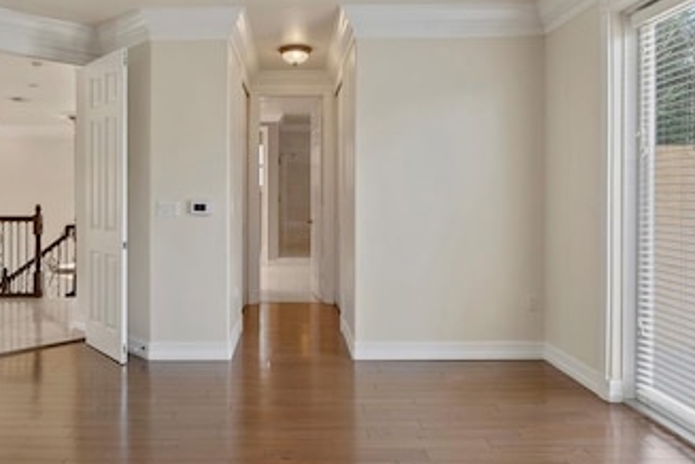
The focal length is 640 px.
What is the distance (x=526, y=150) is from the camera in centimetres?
520

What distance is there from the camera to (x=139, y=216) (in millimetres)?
5066

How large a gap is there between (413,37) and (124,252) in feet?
9.27

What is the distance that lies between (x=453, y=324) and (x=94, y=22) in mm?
3894

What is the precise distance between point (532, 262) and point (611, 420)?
149cm

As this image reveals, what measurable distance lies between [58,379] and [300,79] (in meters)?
4.25

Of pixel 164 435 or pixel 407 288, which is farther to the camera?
pixel 407 288

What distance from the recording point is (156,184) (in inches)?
196

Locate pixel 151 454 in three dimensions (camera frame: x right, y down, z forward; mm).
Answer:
(-1010, 1121, 3313)

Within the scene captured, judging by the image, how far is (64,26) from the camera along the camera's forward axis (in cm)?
509

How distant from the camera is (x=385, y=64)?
198 inches

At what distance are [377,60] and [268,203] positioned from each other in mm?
6281

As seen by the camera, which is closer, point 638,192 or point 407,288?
point 638,192

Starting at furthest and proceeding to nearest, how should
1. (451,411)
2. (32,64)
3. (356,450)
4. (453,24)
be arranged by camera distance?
(32,64) → (453,24) → (451,411) → (356,450)

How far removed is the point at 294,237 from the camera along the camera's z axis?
11728mm

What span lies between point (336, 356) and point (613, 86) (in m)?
2.87

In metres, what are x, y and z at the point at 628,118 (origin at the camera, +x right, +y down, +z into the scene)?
(1.74, -0.73, 4.16)

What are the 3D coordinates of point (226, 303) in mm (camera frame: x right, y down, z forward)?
(-982, 554, 5112)

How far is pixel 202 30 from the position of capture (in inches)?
190

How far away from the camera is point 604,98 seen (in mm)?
4210

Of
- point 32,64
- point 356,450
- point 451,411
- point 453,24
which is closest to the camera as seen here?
point 356,450

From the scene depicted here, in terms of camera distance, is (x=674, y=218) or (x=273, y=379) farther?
(x=273, y=379)

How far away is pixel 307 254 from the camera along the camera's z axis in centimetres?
1180
